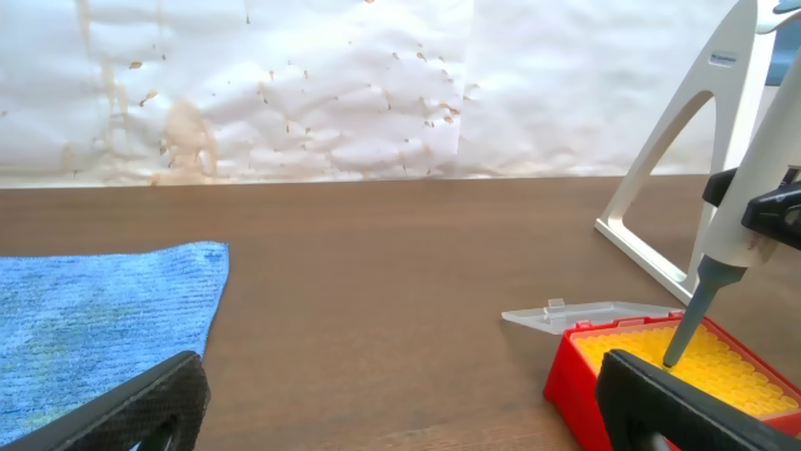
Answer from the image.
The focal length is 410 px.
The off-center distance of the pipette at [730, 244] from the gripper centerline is 17.1 centimetres right.
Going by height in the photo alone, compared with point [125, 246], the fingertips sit lower.
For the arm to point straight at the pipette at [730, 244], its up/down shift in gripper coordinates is 2.9 centimetres down.
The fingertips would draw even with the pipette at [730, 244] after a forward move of 12.7 centimetres.
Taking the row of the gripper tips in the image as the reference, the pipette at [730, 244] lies above it.
